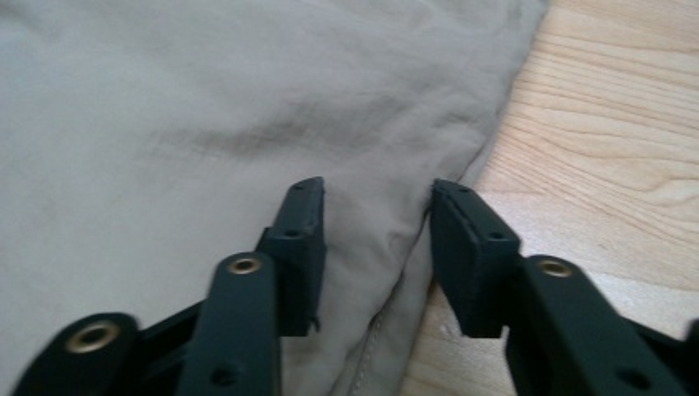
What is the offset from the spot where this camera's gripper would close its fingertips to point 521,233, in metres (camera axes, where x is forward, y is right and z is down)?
(0.001, 0.046, 0.005)

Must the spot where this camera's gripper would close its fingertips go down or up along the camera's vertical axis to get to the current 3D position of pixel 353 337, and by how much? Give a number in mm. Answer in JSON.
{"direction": "down", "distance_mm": 26}

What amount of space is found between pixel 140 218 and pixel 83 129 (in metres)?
0.04

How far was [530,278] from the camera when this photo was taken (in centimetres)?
6.5

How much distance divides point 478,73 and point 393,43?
0.03 meters

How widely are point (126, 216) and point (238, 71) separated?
63mm

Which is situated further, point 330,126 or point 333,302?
point 330,126

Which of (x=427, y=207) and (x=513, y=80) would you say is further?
(x=513, y=80)

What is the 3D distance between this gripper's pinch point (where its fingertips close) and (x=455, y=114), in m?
0.04

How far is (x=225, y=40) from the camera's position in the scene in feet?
0.45

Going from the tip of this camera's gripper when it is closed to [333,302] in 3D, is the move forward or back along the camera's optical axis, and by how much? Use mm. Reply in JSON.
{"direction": "back", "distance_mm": 26}

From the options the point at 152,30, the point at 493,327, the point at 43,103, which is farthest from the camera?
the point at 152,30

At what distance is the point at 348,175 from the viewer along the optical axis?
0.10m

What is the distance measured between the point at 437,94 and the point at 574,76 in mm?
66

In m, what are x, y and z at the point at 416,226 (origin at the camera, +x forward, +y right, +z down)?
(0.096, 0.018, 0.008)

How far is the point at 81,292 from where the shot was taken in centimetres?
9.0

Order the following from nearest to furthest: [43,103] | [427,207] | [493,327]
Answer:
[493,327]
[427,207]
[43,103]

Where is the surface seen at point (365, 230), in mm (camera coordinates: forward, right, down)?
(94, 4, 9)

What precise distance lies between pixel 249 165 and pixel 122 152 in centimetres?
4.0

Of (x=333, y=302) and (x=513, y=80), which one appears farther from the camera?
(x=513, y=80)

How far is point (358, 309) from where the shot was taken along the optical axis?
0.281 ft

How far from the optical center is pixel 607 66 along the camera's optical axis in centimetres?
14.4

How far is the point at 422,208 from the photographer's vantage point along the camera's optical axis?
9.8 cm

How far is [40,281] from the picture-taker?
0.09m

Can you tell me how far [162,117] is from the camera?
4.48 inches

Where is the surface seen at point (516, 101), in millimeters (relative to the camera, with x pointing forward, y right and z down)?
(133, 63, -36)

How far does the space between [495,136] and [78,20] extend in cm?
17.1
